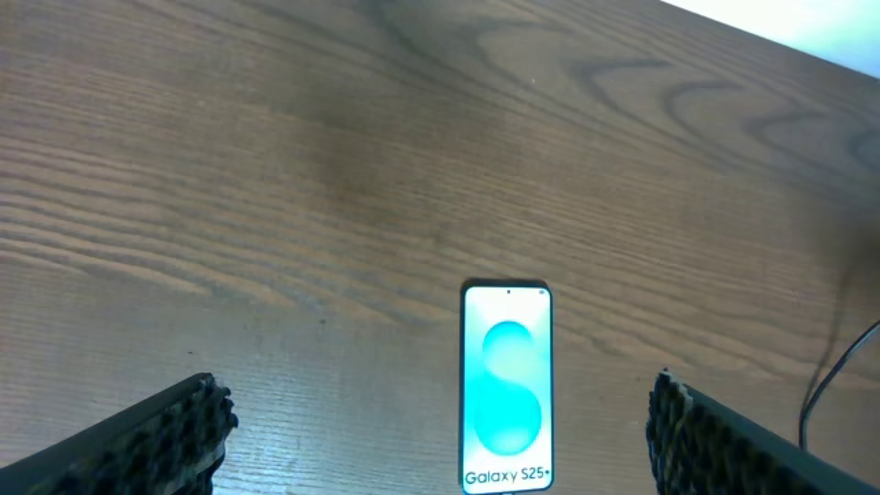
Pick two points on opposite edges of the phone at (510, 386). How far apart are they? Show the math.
Actual size ≈ 7.6 cm
Endpoints: (459, 386), (553, 386)
Size in pixels = 553 − 459 = 94 px
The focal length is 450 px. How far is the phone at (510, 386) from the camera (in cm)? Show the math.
Distance from the camera = focal length × actual size ÷ size in pixels = 450 × 7.6 ÷ 94 = 36.4 cm
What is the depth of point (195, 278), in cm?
31.0
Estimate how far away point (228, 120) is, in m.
0.328
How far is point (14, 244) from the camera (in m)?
0.286
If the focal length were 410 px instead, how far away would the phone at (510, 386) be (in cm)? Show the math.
Distance from the camera = focal length × actual size ÷ size in pixels = 410 × 7.6 ÷ 94 = 33.1 cm
